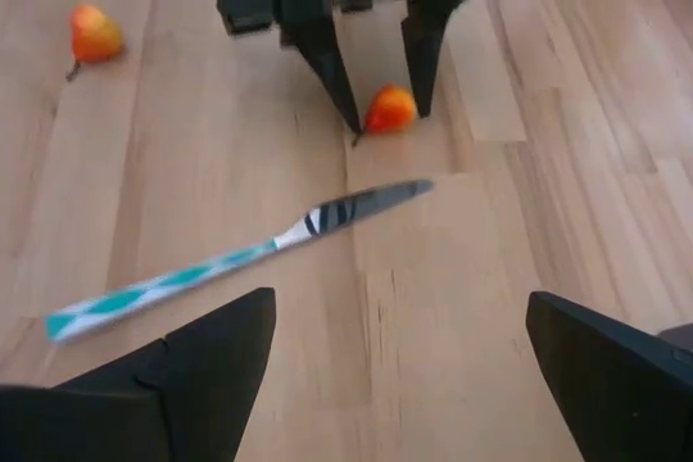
- Would sliding the teal-patterned knife @ (x=340, y=212) rightward in the image start closing the horizontal gap to the fruit @ (x=98, y=42)?
A: yes
B: no
- B: no
- Hit the fruit @ (x=98, y=42) from its left side, as seen in the image: would it move toward the picture's middle?
A: yes
B: no
- A: yes
